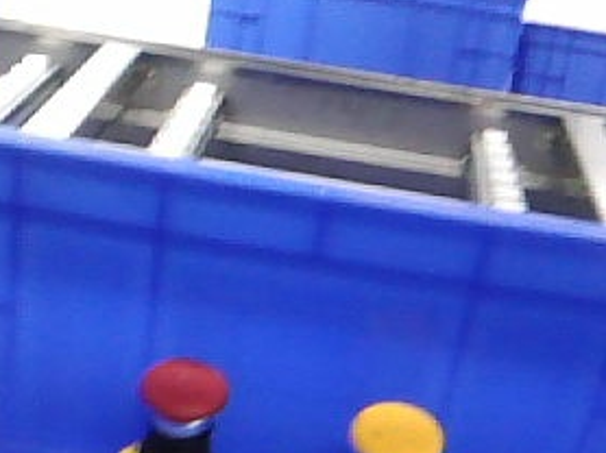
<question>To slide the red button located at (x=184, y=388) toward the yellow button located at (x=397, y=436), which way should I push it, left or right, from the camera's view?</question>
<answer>Right.</answer>
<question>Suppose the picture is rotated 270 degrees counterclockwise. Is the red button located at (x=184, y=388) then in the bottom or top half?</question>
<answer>Top.</answer>
